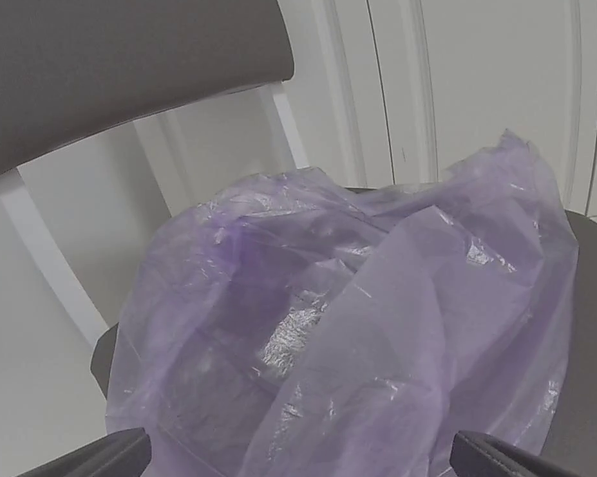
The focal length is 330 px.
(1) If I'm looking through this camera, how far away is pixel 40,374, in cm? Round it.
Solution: Somewhere near 44 centimetres.
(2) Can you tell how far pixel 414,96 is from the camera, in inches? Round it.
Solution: 19 inches from the camera.
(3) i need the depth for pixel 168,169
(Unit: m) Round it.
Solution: I'd say 0.55 metres.
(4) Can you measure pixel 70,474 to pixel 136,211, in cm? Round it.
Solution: Estimated: 83 centimetres.
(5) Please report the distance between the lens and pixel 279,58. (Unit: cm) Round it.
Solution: I'd estimate 40 centimetres.
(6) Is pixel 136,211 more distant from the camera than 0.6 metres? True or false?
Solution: true
